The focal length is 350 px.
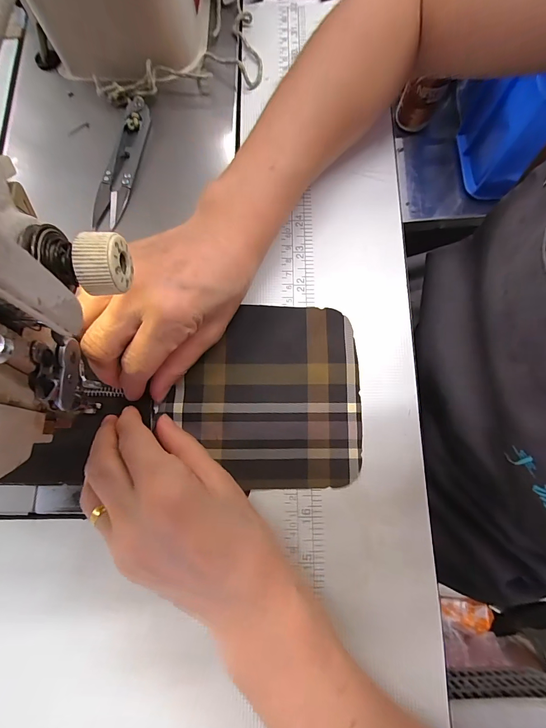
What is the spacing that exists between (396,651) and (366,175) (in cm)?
31.3

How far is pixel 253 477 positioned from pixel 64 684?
0.153 m

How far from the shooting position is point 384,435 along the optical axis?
225 millimetres

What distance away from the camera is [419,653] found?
0.195 meters

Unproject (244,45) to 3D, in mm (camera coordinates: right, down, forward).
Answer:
(-24, -262, 287)

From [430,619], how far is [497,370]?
0.484 ft

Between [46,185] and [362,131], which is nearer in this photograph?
[362,131]

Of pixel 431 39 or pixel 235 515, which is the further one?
pixel 431 39

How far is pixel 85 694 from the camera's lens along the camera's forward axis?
194 millimetres

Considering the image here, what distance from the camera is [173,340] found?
7.12 inches

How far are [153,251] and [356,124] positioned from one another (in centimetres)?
17.5

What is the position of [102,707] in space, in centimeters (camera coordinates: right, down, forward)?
(-9.4, 18.8, 19.2)

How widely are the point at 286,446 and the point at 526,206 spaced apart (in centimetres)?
19.8

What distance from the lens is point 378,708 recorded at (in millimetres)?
156

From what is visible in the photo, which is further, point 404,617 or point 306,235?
point 306,235

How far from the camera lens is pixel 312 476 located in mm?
218

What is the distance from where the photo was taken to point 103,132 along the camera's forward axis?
0.278 metres

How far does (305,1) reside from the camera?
0.298 metres

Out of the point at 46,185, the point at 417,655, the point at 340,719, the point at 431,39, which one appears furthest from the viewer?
the point at 46,185

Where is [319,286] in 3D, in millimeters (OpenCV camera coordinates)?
(33, -55, 246)

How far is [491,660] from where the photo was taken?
68.5 centimetres

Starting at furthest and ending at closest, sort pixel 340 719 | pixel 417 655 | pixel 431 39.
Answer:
pixel 431 39
pixel 417 655
pixel 340 719

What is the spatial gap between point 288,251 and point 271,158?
0.062m
